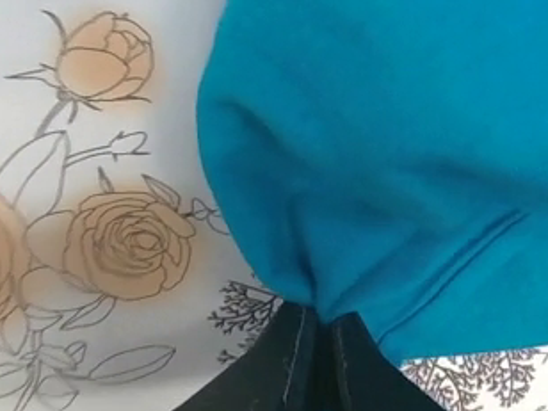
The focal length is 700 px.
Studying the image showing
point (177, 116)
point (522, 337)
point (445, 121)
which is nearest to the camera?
point (445, 121)

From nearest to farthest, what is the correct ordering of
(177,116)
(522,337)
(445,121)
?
(445,121) < (177,116) < (522,337)

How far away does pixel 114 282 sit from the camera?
15.6 centimetres

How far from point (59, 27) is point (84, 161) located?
0.087ft

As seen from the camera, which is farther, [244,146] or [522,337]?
[522,337]

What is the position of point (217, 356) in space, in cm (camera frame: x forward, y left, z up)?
(16.6, 1.3, -3.6)

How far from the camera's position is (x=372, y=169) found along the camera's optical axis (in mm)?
132

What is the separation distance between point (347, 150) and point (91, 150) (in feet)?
0.17

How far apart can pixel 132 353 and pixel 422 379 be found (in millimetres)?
72

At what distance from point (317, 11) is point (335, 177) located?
0.103ft

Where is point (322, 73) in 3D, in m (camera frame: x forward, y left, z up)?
(0.128, -0.009, 0.024)

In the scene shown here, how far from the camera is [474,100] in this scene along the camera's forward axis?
0.12m

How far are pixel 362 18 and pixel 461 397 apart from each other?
0.10 m

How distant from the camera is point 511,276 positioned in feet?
0.52

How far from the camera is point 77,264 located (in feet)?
0.50

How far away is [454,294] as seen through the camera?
15.7 cm

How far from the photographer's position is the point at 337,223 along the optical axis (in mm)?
143

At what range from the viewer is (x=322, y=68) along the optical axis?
12.8cm

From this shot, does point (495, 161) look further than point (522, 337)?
No

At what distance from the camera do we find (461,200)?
0.14m

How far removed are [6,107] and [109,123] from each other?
20 mm

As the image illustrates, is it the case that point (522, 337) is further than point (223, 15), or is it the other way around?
point (522, 337)

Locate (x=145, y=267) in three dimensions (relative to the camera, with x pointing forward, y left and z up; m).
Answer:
(0.155, 0.028, -0.014)
